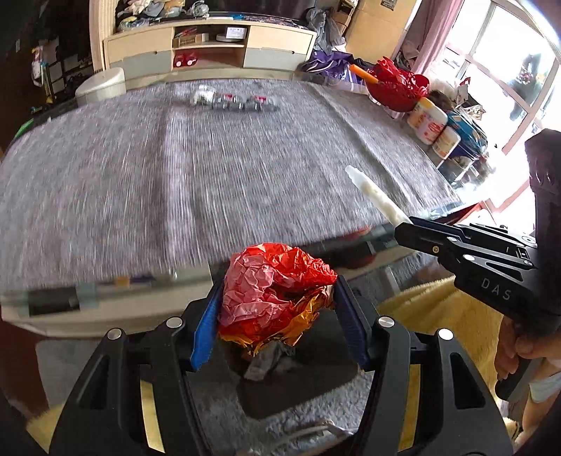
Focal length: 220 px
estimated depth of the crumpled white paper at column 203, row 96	27.9 cm
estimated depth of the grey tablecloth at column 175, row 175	21.0 cm
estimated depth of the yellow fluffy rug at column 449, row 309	23.4 cm
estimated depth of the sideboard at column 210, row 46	102.4 cm
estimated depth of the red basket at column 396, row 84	42.2 cm
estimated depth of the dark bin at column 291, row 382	25.5 cm
